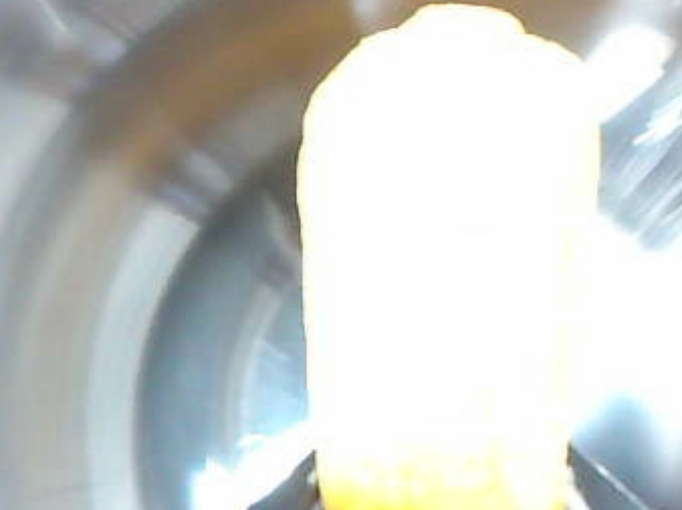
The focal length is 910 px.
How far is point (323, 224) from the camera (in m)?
0.103
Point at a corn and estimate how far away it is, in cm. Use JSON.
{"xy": [446, 355], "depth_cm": 10.0}
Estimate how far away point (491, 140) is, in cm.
9.7
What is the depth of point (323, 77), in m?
0.243
